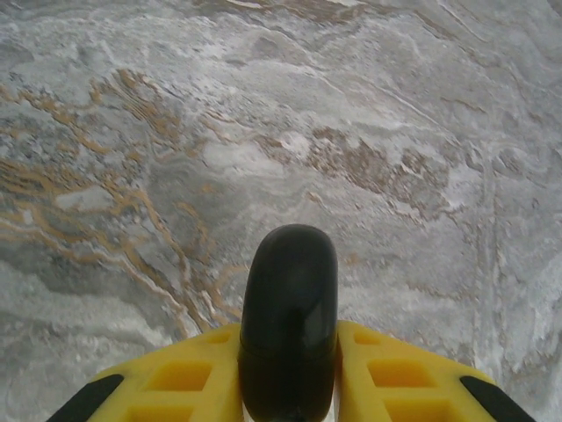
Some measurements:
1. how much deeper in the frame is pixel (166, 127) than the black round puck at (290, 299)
70 millimeters.
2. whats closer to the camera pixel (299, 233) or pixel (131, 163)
Pixel (299, 233).
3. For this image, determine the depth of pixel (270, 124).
165 millimeters.
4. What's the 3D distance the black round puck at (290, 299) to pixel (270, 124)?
114 millimeters.
